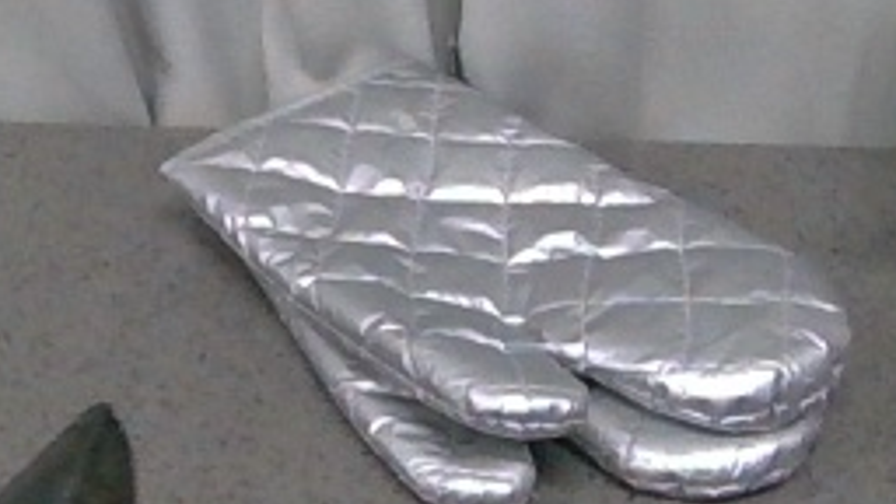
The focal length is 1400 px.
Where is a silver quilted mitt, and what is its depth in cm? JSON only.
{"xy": [509, 292], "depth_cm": 54.3}
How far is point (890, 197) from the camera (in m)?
0.66
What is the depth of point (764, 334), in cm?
49.2
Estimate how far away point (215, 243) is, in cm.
61.3
